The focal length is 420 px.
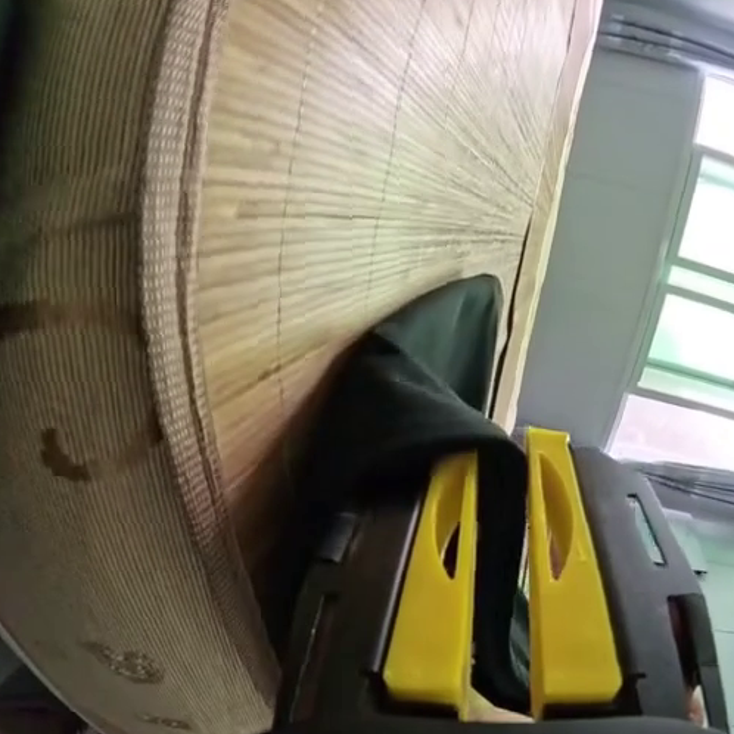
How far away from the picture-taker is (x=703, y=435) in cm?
290.2

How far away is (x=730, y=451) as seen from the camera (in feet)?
9.202

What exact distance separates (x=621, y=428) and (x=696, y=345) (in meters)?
1.033

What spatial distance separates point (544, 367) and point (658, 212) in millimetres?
1602

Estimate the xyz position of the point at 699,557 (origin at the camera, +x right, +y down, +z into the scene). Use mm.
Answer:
(2582, 1479, 2321)

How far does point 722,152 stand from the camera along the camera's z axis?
7.438 ft

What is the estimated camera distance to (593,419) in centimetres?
328.5

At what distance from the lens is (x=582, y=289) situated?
3009mm

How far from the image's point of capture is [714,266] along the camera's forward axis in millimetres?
2529

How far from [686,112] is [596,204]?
1.096 meters

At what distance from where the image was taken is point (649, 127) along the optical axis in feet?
8.085

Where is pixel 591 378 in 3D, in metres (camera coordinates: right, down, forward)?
(1.882, 0.047, 3.179)

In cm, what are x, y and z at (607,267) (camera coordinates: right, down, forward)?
(182.5, -85.8, 288.1)

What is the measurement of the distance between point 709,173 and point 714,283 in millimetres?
926

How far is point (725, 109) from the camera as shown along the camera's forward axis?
215.5 cm

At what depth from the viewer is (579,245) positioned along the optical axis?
2930 mm
